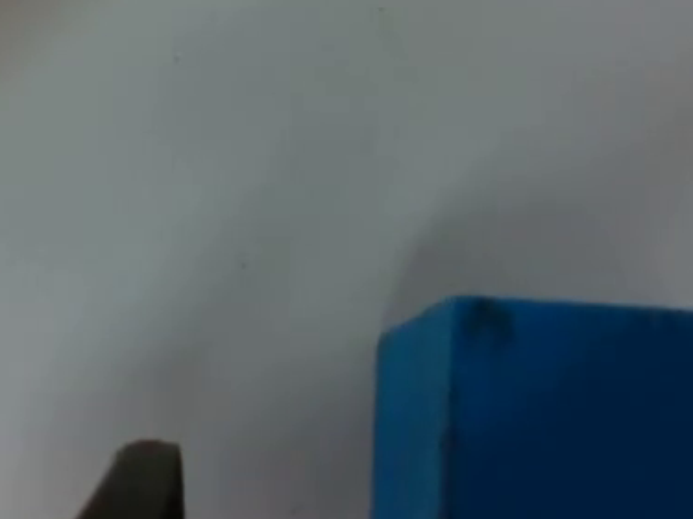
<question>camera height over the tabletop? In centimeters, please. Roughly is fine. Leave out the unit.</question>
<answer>17</answer>
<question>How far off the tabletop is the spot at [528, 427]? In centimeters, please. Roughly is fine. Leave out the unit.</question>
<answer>5</answer>
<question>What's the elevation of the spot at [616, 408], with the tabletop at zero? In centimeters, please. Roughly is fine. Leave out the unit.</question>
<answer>5</answer>
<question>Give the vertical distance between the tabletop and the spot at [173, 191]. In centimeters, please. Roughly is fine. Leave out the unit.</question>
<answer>0</answer>
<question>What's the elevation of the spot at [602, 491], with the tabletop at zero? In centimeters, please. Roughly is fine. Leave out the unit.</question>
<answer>5</answer>
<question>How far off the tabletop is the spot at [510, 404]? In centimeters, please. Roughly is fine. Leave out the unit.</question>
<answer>5</answer>
